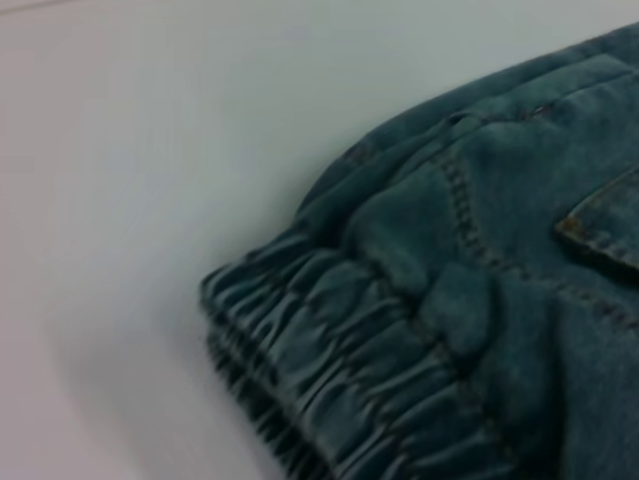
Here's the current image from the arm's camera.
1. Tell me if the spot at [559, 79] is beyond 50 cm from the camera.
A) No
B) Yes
A
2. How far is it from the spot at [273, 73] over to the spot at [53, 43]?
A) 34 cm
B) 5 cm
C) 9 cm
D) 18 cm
C
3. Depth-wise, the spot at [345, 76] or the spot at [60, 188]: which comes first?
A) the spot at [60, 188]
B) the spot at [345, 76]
A
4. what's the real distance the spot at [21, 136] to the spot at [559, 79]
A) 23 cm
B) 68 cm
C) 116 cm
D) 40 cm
A
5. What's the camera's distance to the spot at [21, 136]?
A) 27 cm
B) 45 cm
A
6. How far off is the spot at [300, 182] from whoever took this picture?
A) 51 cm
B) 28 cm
B
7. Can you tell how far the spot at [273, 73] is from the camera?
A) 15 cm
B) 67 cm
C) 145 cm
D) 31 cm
D
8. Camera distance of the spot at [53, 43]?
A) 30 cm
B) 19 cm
A
